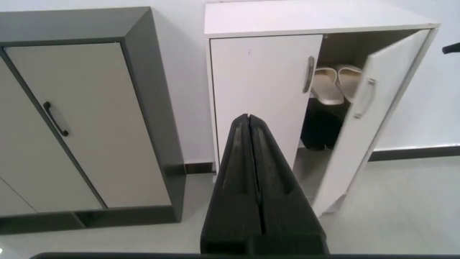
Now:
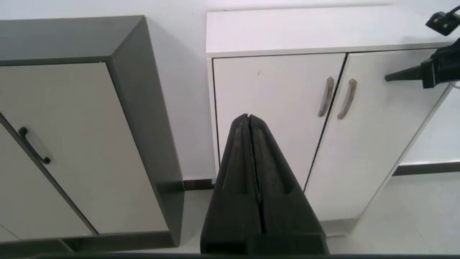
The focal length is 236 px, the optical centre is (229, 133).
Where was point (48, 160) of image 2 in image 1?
[66, 133]
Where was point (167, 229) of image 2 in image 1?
[170, 203]
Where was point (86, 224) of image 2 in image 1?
[97, 198]
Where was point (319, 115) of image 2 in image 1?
[303, 91]
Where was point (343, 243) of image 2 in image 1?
[333, 219]
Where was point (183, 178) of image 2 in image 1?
[185, 161]
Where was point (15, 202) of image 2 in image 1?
[35, 174]
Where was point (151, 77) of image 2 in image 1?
[156, 62]
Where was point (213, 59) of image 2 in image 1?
[211, 39]
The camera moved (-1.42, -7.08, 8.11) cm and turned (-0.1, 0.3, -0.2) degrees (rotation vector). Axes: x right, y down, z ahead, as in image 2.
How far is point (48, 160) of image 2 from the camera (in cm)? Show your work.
In image 1: (66, 133)
Lens distortion: small
Without the rotation = (66, 133) rotated by (0.1, -0.3, 0.2) degrees = (64, 132)
Shift in y = 132 - 160 = -28 px
Pixels from centre = 132 - 133 = -1 px
Depth = (focal length · move down - pixels from centre · move ahead) / shift = (236 · (-7.08) - (-1) · 8.11) / (-28) = (-1670.88 - (-8.11)) / (-28) = -1662.77 / (-28) = 59.4 cm
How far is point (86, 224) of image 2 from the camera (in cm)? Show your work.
In image 1: (97, 198)
Lens distortion: small
Without the rotation = (97, 198) rotated by (0.1, -0.3, 0.2) degrees = (95, 197)
Shift in y = 197 - 224 = -27 px
Pixels from centre = 197 - 133 = 64 px
Depth = (focal length · move down - pixels from centre · move ahead) / shift = (236 · (-7.08) - 64 · 8.11) / (-27) = (-1670.88 - 519.04) / (-27) = -2189.92 / (-27) = 81.1 cm
